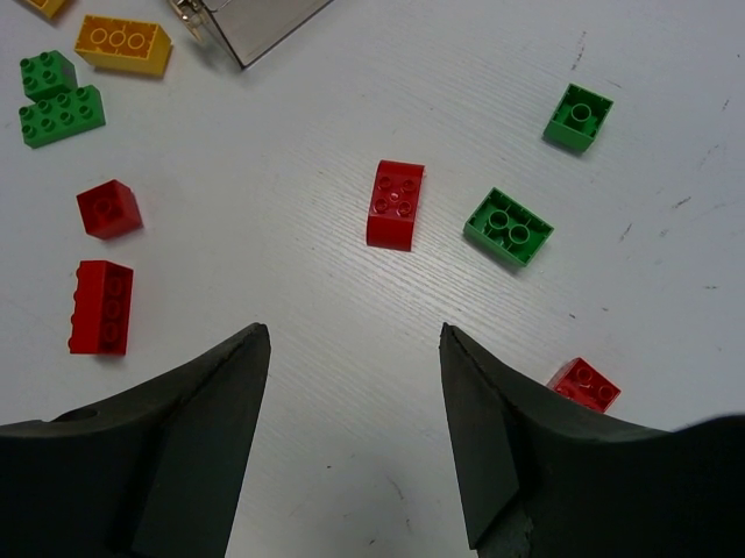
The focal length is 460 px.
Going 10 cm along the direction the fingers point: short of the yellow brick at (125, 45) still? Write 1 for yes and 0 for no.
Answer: 1
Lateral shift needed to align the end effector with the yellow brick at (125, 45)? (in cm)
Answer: Left: 18.8 cm.
